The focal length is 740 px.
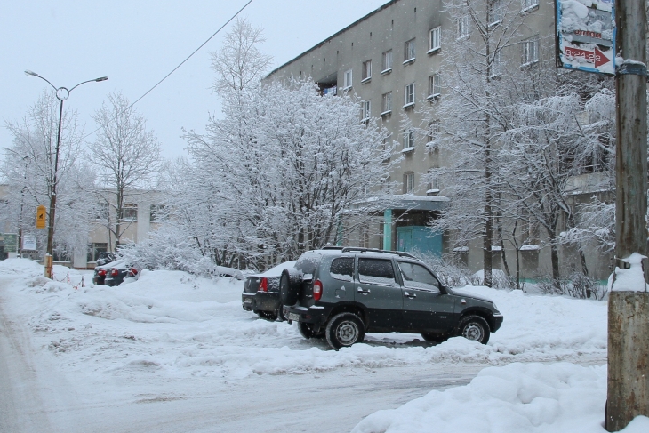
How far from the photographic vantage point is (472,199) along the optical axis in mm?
26827

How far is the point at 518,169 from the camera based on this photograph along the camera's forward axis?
2316 centimetres

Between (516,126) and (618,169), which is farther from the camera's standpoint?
(516,126)

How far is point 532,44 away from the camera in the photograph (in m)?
27.8

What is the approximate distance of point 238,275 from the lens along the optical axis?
2582cm

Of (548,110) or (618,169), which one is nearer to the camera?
(618,169)

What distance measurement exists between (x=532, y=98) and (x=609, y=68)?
62.0ft

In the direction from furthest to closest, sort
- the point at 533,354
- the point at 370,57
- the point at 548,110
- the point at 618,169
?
the point at 370,57
the point at 548,110
the point at 533,354
the point at 618,169

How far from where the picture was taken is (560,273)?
26.2 metres

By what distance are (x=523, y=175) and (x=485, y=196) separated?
3.39 meters

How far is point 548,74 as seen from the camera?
2319 centimetres

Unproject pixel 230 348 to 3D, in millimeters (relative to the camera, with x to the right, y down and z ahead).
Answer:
(-1494, 2150, 12624)

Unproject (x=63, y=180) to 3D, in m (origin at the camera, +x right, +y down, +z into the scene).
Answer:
(-19.51, -2.81, 59.15)

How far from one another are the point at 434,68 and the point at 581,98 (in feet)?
50.5

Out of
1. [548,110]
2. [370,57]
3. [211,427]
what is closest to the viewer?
[211,427]

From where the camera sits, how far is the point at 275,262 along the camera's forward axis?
24363mm

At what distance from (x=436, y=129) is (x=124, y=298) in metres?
12.5

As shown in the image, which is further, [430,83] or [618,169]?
[430,83]

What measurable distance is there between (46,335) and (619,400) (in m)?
12.4

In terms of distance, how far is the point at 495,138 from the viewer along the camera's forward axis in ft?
79.5

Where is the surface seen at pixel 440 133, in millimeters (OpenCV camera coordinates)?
(4384, -3120, 27622)

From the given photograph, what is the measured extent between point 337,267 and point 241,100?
50.4ft

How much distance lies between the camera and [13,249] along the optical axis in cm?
8037
